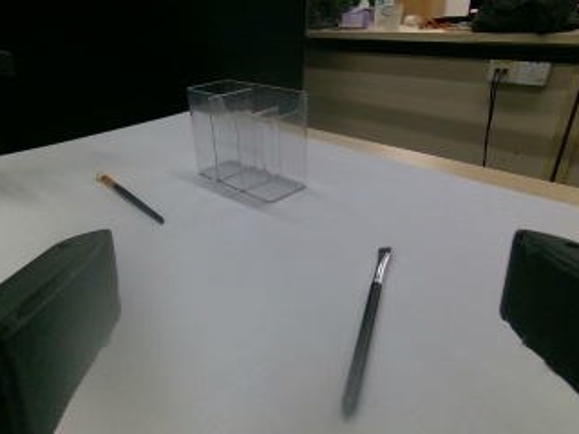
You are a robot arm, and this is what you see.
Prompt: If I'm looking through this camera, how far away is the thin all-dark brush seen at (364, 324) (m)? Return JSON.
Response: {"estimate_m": 0.237}

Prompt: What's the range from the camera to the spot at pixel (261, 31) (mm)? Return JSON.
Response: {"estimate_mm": 1279}

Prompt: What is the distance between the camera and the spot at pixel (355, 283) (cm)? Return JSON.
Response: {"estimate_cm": 27.8}

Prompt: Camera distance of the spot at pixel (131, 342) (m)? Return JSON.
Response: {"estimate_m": 0.232}

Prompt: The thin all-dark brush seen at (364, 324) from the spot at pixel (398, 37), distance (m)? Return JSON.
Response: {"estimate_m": 1.421}

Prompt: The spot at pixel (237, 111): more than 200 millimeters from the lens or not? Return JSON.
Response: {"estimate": true}

